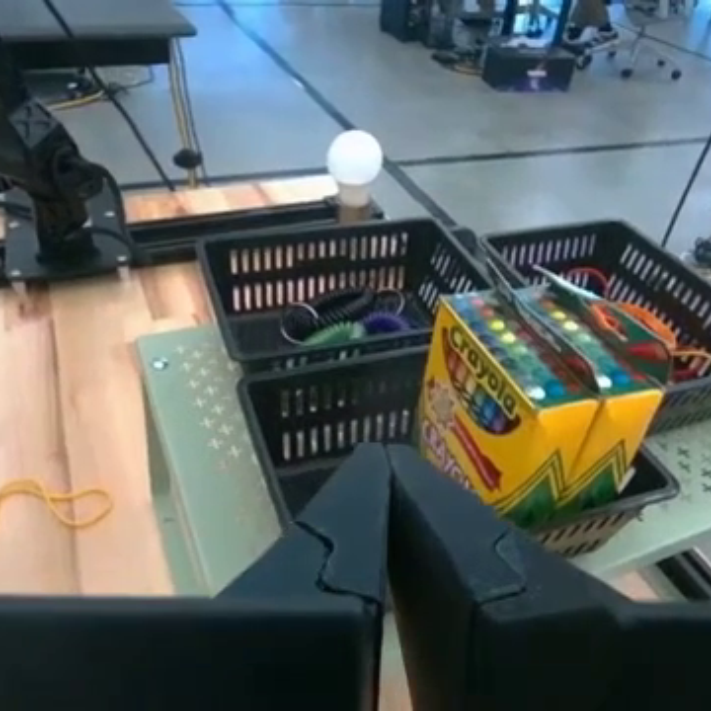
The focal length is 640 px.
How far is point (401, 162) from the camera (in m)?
3.082
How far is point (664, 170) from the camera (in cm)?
324.4
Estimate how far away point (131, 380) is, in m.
0.575
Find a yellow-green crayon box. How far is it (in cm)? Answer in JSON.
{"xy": [532, 435], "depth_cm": 21.7}
